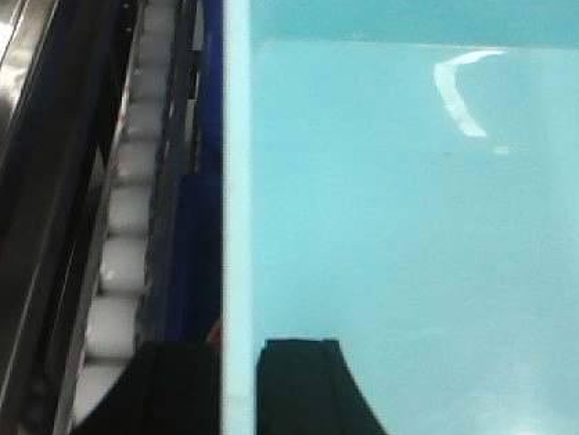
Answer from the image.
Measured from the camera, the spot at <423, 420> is 196 mm away.
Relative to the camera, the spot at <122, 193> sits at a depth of 405 mm.
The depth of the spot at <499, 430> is 196 mm.
